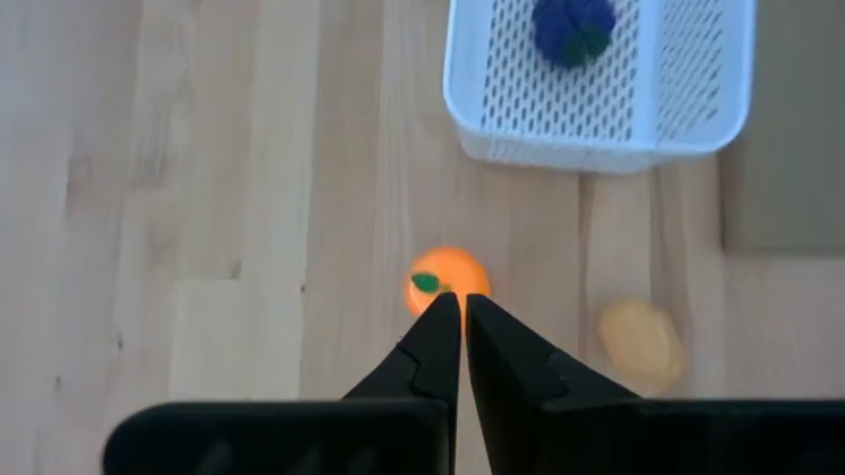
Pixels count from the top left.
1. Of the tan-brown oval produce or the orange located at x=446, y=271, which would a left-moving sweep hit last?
The orange.
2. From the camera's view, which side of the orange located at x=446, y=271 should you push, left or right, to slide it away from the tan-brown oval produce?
Right.
